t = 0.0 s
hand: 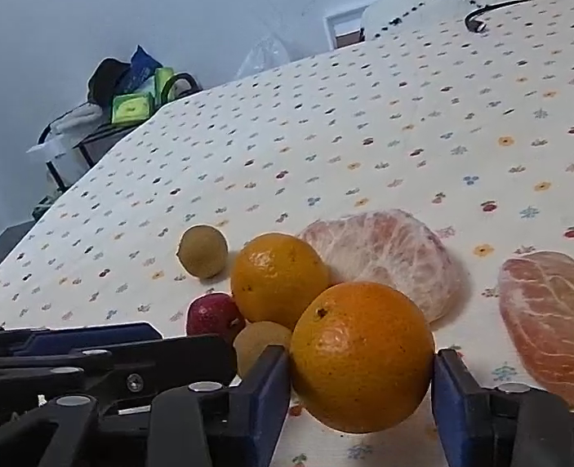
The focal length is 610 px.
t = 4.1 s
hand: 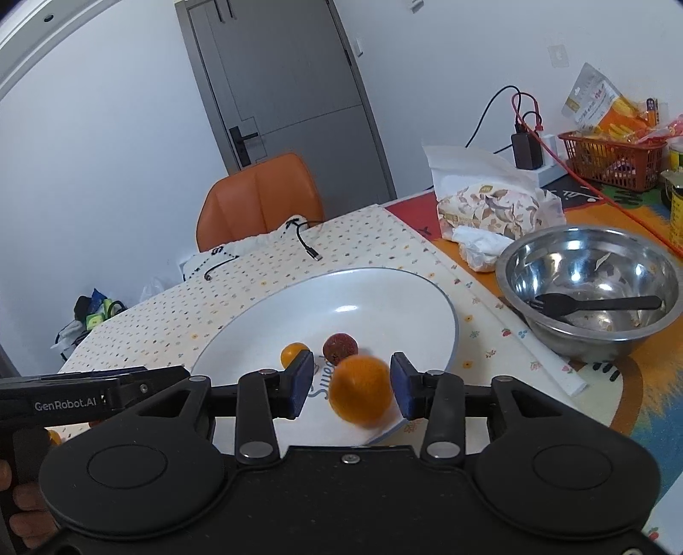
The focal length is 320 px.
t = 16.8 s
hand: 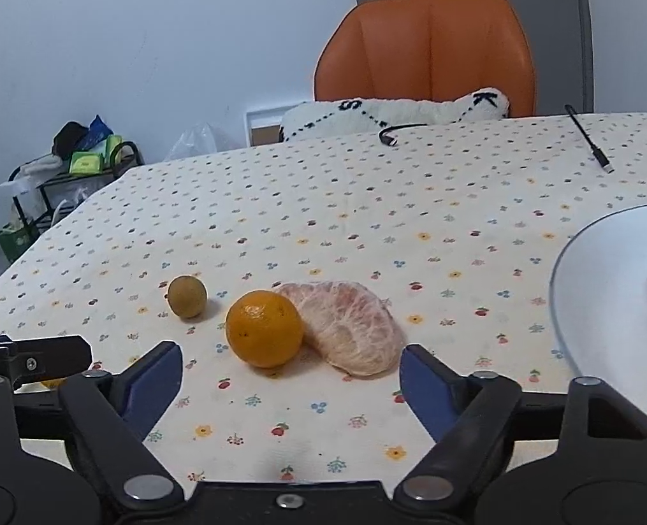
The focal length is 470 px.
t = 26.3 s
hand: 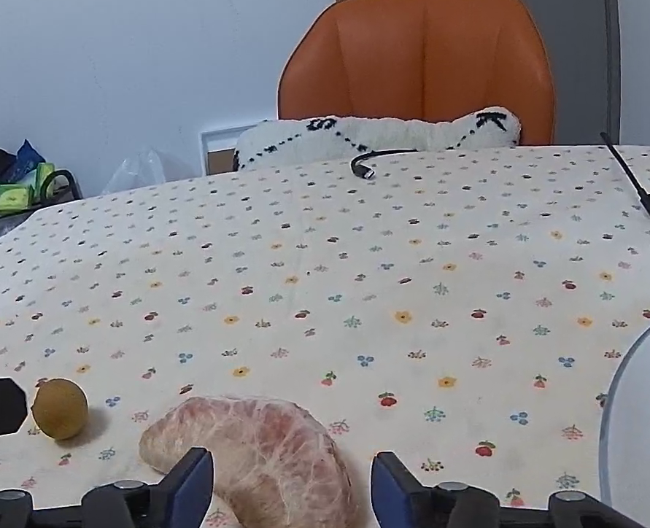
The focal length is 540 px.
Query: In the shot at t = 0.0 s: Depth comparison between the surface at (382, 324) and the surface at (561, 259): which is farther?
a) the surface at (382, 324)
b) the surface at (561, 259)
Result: b
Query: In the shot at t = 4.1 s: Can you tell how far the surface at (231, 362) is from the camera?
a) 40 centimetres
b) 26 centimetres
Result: b
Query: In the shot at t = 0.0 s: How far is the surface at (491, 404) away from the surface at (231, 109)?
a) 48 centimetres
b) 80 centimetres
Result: a
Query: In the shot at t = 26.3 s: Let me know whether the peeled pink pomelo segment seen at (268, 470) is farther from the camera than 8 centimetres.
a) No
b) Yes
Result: b
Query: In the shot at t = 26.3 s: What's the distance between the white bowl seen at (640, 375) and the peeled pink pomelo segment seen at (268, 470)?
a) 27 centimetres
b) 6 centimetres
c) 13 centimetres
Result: c
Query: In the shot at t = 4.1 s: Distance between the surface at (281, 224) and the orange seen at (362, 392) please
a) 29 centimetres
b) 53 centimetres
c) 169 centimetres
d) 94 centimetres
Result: d
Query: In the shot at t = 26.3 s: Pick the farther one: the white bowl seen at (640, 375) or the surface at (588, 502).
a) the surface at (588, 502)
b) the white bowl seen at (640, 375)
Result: b
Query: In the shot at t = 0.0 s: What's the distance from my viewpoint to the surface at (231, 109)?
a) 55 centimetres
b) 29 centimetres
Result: a
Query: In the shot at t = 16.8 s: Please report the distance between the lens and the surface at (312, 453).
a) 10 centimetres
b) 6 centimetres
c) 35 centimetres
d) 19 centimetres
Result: d
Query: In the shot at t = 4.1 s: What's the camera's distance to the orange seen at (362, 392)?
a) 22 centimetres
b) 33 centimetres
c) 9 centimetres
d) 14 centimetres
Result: d
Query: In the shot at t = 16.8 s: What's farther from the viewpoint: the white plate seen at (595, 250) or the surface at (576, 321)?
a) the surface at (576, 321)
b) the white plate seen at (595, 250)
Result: b
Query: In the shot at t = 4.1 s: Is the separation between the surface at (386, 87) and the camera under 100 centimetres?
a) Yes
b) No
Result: b
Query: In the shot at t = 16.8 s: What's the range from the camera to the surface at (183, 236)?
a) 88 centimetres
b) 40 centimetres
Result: b
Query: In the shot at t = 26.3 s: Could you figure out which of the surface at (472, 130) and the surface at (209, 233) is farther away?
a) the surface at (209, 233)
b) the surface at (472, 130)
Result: b
